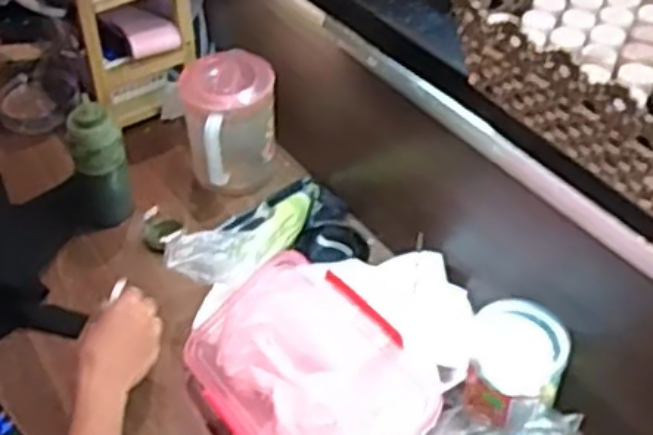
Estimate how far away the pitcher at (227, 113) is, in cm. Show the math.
Endpoints: (227, 50), (228, 194)
Actual size: about 18.8 cm
Size in the image = sqrt((228 - 227)^2 + (194 - 50)^2) = 144 px
Focal length: about 850 px
Distance from the camera = focal length * actual size / size in the image = 850 * 18.8 / 144 = 111.0 cm
